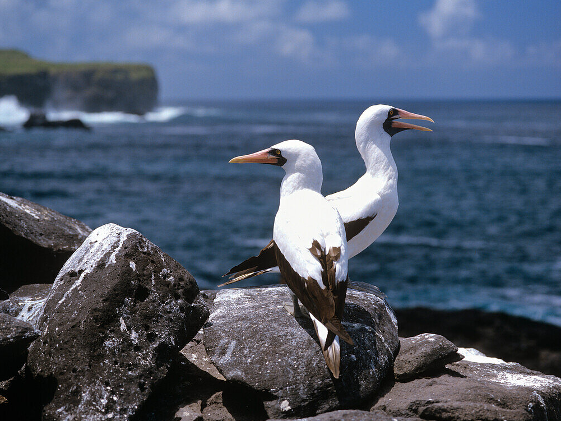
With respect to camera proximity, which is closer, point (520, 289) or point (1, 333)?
point (1, 333)

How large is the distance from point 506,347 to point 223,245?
10367 millimetres

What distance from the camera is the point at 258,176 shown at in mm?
33632

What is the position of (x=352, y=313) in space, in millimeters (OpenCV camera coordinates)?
(643, 917, 4844)

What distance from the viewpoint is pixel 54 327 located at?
4104 mm

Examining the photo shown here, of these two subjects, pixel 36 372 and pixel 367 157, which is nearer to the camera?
pixel 36 372

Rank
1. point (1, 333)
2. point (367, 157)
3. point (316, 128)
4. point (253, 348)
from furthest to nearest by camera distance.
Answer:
point (316, 128) → point (367, 157) → point (253, 348) → point (1, 333)

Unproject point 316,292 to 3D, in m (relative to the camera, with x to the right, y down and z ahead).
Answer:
(0.26, 0.61, 4.00)

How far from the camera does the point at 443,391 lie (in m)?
4.35

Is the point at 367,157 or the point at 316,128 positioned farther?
the point at 316,128

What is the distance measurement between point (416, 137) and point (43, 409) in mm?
66948

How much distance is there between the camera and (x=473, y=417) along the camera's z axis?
400 centimetres

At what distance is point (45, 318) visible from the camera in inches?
168

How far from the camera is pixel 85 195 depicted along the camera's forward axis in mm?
27332

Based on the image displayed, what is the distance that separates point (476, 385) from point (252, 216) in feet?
63.9

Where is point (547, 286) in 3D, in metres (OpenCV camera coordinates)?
(7.69, 2.20, 15.75)

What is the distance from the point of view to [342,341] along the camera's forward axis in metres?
4.44

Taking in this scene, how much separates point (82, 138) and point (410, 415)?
58.1m

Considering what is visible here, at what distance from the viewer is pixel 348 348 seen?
4.33 metres

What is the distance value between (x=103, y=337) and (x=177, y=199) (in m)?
23.2

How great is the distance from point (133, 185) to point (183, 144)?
23971mm

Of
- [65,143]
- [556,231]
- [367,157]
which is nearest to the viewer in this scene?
[367,157]

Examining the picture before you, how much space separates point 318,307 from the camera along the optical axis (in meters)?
4.01
